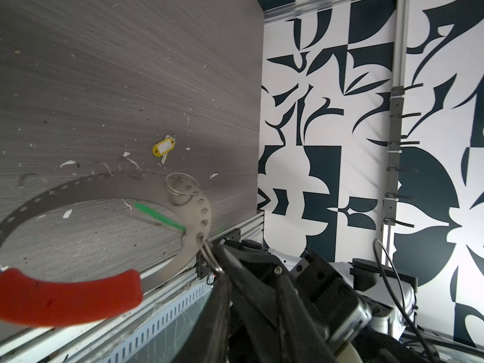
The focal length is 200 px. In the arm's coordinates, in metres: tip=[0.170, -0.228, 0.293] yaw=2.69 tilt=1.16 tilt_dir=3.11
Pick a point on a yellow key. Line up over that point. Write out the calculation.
Yellow key: at (163, 147)
Where the gripper would land: (8, 216)
Error right in the image ≈ 0.195 m
Error up in the image ≈ 0.074 m
Image right, in the arm's axes = (cos(yaw), sin(yaw)) = (cos(2.69), sin(2.69)) = (-0.900, 0.436)
Image up, in the arm's axes = (-sin(yaw), cos(yaw)) = (-0.436, -0.900)
Move = error right × image right + error up × image up = 0.195 × (-0.900, 0.436) + 0.074 × (-0.436, -0.900) = (-0.208, 0.018) m
Target = tip + move = (0.170, -0.228) + (-0.208, 0.018) = (-0.038, -0.210) m
Length of the move = √((-0.208)² + 0.018²) = 0.209 m
Already lined up (within 0.02 m)? 0.209 ≥ 0.02, so no
